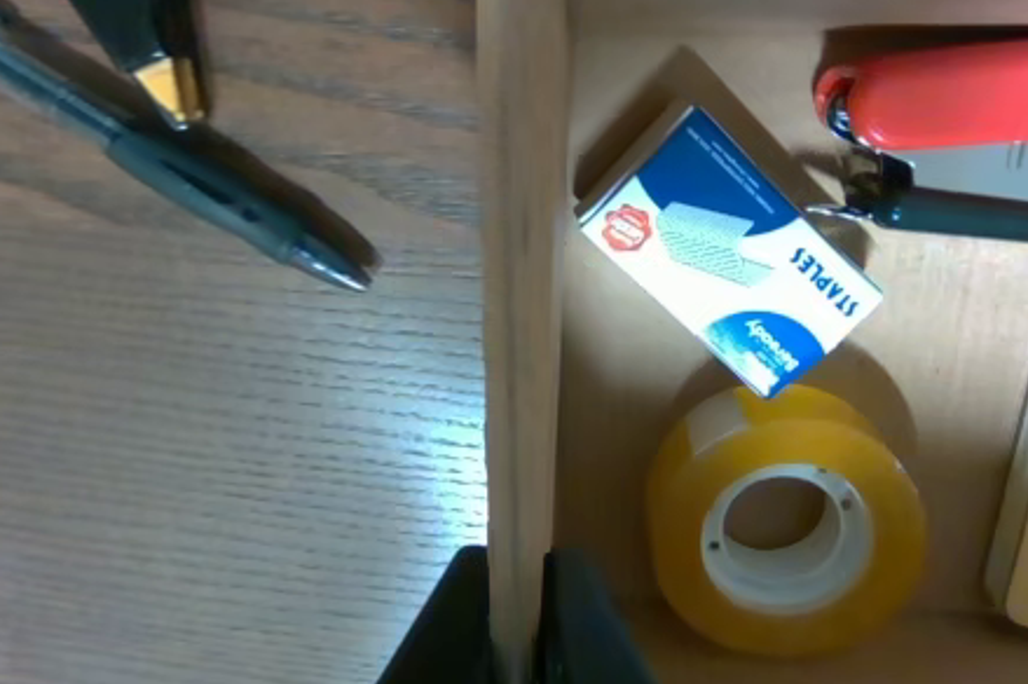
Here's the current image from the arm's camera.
1. Is the width of the box at x=687, y=216 over 4 cm? Write 1 for yes and 0 for no.
0
2. Should the tape roll at x=785, y=603 be moved right or left so that it lands in the horizontal middle of the photo?
left
3. Is the tape roll at x=785, y=603 too wide to be grasped by fingers that can open only to 3 cm? Write 1 for yes and 0 for no.
1
4. With respect to the box at x=687, y=216, what is the relative position of the tape roll at x=785, y=603 along the camera's left/right, up/down and forward/back axes? Measure in centimetres.
2.6 to the right, 7.7 down, 2.5 forward
